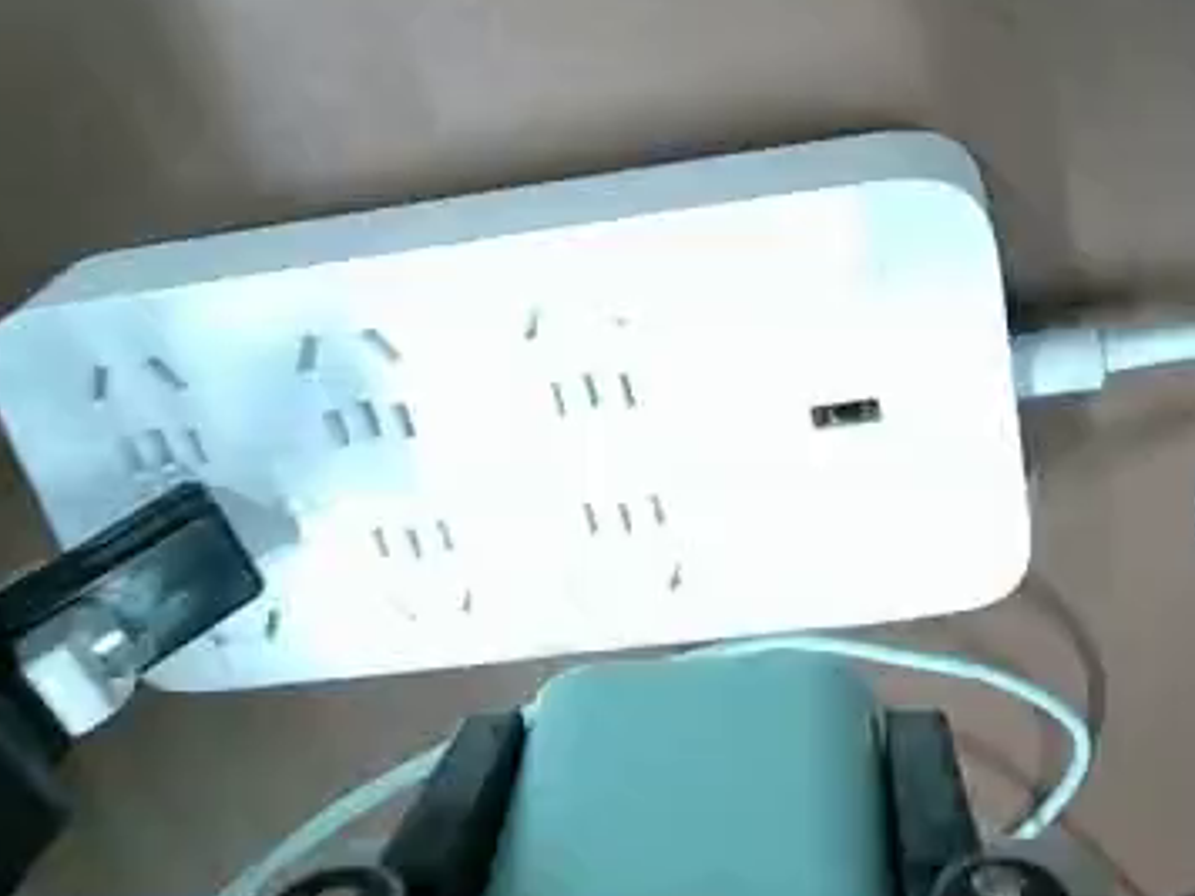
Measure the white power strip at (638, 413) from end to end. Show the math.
True span ≈ 18.1 cm
Edges: (44, 504), (1007, 358)
Span in the image = √((1007 - 44)² + (504 - 358)²) = 974 px
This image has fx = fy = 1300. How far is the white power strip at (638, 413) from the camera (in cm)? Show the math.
Distance = focal length · true span / span in the image = 1300 · 18.1 / 974 = 24.2 cm
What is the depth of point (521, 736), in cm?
14.7
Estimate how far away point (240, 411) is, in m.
0.23
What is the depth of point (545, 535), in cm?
24.0
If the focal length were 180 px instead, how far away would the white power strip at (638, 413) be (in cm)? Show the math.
Distance = focal length · true span / span in the image = 180 · 18.1 / 974 = 3.3 cm
